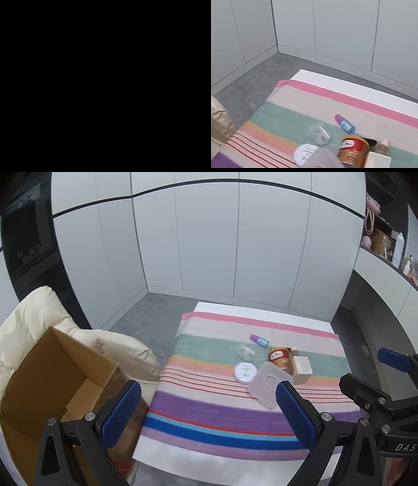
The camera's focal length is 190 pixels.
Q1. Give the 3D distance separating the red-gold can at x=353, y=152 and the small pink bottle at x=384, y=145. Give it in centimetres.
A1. 9

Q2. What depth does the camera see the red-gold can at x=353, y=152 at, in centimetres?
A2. 32

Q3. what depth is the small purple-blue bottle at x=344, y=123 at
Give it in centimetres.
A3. 42

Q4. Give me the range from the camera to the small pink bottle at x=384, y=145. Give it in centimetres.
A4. 36

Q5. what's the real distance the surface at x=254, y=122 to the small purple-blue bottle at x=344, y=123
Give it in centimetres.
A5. 22

